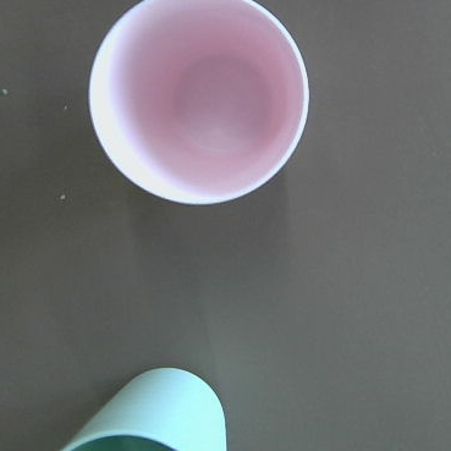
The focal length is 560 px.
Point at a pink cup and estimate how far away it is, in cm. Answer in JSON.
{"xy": [198, 87], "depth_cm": 27.7}
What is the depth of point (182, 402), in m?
0.235
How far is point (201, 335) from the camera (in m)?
0.285
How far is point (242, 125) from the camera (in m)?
0.276
